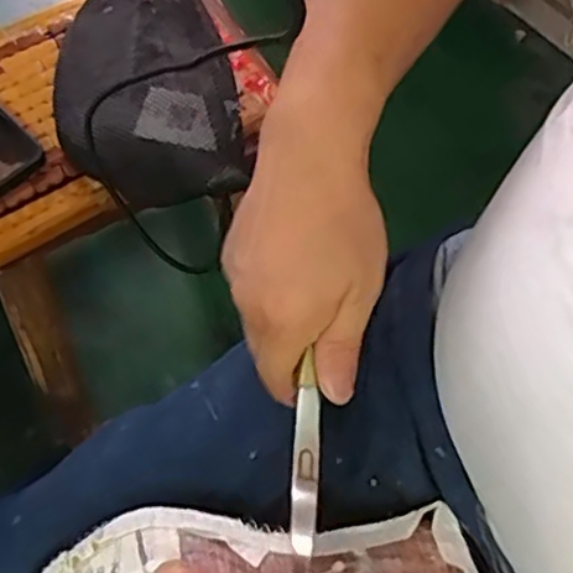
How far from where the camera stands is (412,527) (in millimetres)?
398

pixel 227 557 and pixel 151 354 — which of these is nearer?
pixel 227 557

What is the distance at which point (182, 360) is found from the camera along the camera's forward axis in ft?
3.295

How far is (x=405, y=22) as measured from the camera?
378 mm

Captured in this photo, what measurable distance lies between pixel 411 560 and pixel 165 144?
0.352 metres

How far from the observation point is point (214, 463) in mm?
427

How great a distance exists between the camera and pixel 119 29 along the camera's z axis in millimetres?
625

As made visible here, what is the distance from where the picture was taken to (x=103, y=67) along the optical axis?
0.611m

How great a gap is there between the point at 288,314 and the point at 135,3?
41.5cm

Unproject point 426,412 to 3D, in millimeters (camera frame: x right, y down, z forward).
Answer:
(71, 64, 400)

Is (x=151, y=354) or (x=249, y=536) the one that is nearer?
(x=249, y=536)

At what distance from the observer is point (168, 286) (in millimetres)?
1010

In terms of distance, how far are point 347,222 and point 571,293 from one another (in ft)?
0.351

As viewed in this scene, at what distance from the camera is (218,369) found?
1.512ft

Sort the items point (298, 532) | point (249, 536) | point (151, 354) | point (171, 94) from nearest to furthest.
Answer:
point (298, 532) → point (249, 536) → point (171, 94) → point (151, 354)

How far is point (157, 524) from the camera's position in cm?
39.3

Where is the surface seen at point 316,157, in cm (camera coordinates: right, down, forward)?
(1.3, -6.2, 35.3)

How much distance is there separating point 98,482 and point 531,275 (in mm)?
267

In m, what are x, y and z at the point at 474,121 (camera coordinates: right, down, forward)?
(0.314, -0.281, 1.265)

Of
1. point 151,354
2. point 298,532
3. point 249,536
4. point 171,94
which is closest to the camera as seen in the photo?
point 298,532

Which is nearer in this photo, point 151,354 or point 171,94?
point 171,94

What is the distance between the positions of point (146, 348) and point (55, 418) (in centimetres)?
14.7

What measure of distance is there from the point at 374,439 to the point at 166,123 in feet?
1.009
